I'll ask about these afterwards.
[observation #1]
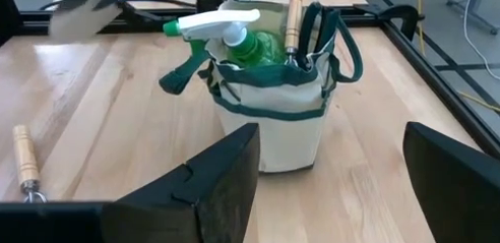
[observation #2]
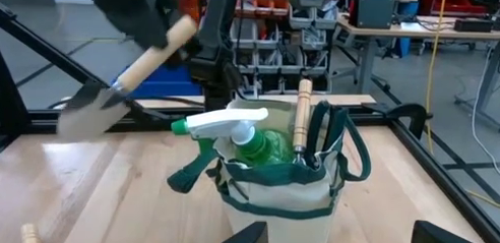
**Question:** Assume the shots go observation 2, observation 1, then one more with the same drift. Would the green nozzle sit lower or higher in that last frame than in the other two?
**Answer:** higher

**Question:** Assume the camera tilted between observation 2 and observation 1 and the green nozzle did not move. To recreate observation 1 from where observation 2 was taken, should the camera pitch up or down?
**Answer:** down

